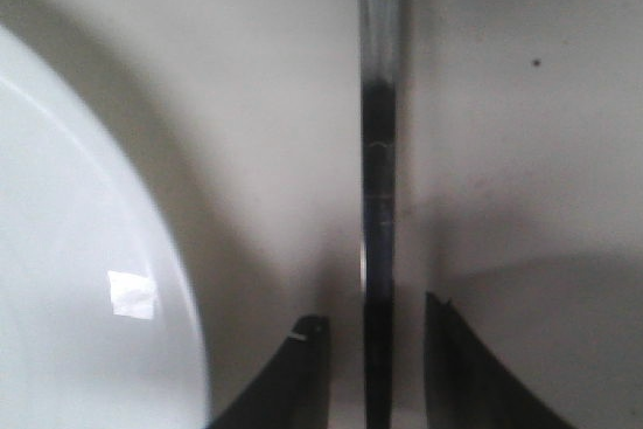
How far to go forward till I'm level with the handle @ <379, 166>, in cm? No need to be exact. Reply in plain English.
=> Depth-wise, along the approach, the handle @ <379, 166> lies in front of the fingers by 2 centimeters.
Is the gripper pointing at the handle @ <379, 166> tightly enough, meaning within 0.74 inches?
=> no
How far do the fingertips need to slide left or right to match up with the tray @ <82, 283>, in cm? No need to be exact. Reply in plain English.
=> The left/right displacement of the tray @ <82, 283> relative to the tool tip is 6 centimeters to the left.
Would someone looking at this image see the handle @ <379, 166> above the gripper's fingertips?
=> Yes.
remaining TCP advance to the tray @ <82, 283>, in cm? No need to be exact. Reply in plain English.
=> Measured along the approach axis, the fingertips are short of the tray @ <82, 283> by 1 centimeter.
